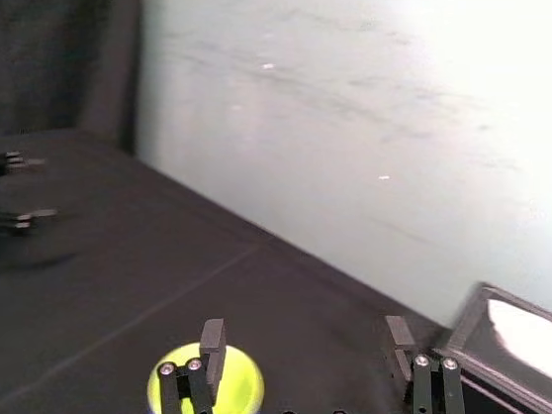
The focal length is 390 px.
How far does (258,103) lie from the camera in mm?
878

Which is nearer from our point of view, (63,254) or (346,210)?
(63,254)

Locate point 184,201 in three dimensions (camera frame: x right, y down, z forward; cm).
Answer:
(-14.9, -0.9, 63.6)

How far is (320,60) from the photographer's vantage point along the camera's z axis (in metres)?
0.748

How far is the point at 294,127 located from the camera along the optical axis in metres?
0.831

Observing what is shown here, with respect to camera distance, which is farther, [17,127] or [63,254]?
[17,127]

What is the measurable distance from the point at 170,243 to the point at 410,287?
0.479 meters

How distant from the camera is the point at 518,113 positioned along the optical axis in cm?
55.8

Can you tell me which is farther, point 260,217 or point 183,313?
point 260,217

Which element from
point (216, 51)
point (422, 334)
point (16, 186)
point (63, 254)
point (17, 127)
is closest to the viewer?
point (422, 334)

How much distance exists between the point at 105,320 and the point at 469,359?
0.338m

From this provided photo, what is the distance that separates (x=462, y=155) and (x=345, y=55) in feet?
0.892

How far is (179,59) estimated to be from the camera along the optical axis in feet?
3.322

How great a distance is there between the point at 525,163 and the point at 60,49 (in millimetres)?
895

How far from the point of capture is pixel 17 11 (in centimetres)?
73.1

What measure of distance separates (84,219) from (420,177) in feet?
1.788

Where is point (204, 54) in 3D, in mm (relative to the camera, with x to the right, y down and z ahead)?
(-174, -368, 946)

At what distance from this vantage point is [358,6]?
0.669 metres

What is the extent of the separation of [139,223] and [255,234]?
16.8 cm

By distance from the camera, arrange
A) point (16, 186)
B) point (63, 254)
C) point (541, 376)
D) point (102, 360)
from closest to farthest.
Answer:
1. point (541, 376)
2. point (102, 360)
3. point (63, 254)
4. point (16, 186)

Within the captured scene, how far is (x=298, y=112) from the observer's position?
81.5 centimetres

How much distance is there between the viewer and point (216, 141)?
3.310 ft

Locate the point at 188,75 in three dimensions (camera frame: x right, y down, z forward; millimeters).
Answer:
(-225, -338, 1007)
